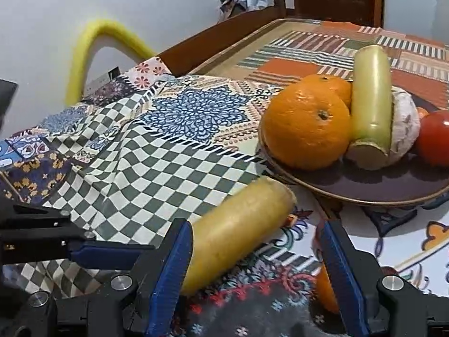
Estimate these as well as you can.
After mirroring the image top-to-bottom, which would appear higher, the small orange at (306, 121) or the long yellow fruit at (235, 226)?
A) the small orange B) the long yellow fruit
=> B
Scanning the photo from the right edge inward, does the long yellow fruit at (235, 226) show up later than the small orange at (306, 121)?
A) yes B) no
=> A
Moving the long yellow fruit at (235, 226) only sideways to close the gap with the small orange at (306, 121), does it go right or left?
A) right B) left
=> A
